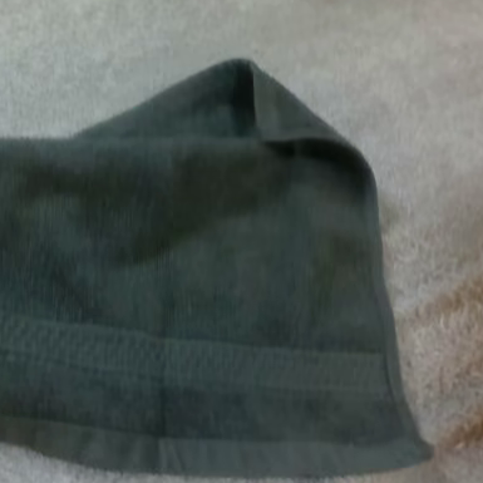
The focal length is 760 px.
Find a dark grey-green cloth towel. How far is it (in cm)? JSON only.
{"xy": [143, 292], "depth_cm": 39.0}
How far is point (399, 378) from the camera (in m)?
0.412
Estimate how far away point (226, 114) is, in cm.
44.9
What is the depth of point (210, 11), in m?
0.484
